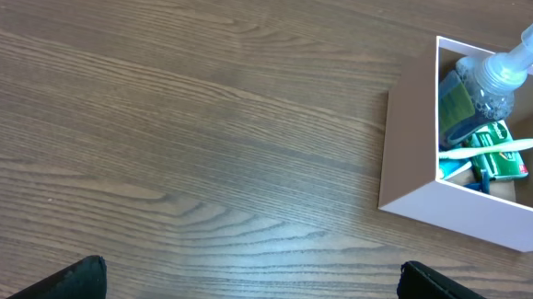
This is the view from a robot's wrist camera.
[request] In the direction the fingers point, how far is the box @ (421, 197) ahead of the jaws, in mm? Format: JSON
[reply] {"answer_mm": 181}
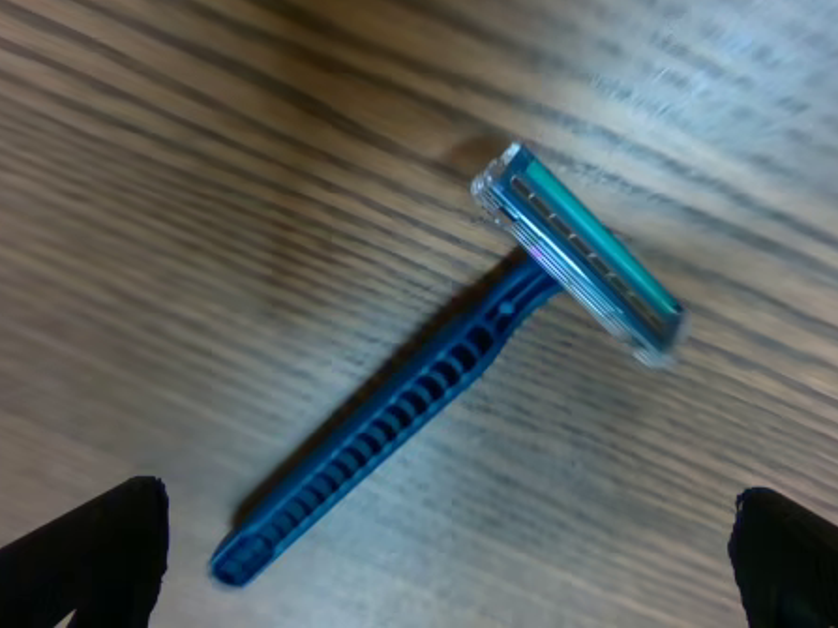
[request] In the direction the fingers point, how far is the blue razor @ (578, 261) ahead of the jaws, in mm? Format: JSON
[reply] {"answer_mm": 28}
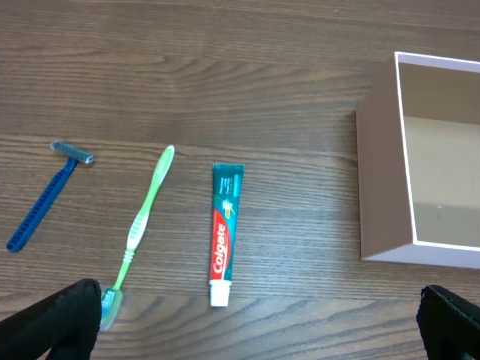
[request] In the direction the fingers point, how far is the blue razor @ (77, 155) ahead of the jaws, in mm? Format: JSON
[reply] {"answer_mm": 241}
